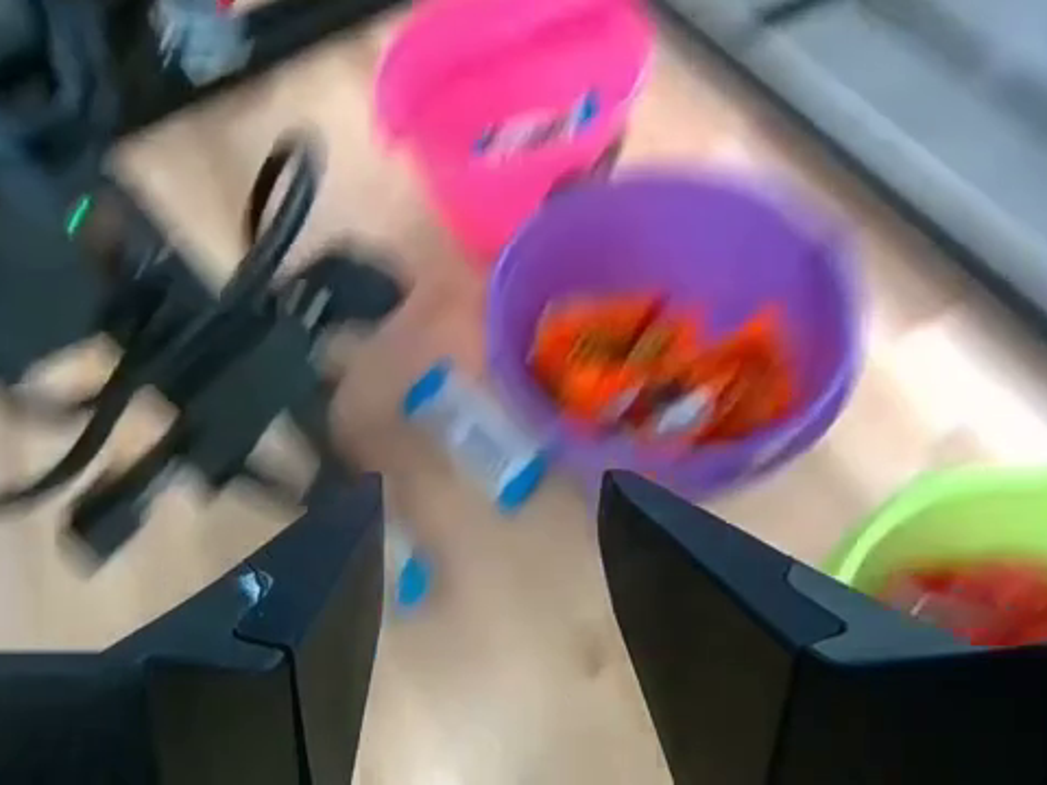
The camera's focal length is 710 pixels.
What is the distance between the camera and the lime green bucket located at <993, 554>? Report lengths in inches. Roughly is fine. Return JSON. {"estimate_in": 10}
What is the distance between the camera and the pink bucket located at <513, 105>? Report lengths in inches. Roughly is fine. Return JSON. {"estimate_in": 18}
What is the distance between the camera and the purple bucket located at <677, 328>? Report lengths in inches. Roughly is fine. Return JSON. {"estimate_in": 15}
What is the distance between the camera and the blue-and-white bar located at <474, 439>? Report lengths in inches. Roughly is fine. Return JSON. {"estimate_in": 15}
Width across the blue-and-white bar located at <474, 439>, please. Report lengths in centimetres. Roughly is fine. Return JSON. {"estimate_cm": 4}
